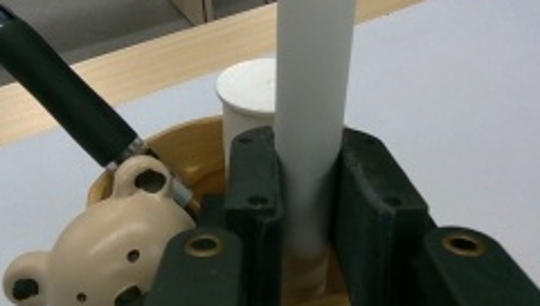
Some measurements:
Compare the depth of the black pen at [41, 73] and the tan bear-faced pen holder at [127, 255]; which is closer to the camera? The tan bear-faced pen holder
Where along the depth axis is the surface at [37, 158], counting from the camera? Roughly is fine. About 249 mm
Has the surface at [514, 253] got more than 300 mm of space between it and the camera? No
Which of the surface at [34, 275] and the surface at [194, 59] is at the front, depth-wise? The surface at [34, 275]
